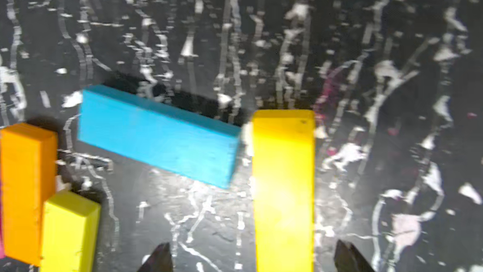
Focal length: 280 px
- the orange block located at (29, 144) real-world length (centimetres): 9.0
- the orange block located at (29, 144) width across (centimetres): 3.2
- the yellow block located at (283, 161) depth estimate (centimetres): 13.4
